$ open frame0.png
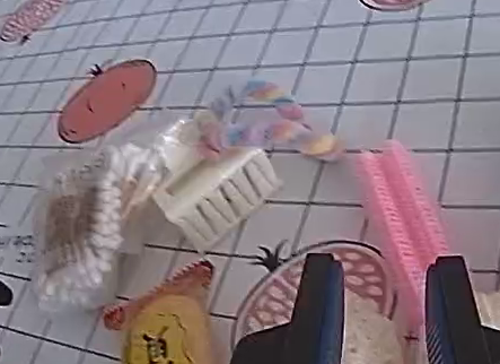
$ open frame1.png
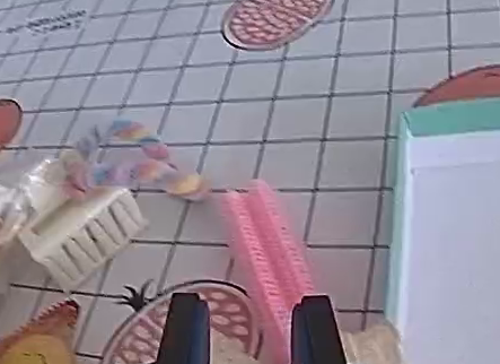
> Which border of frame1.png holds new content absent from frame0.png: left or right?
Right.
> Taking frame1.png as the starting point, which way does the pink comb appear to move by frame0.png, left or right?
Right.
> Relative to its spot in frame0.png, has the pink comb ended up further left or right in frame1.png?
Left.
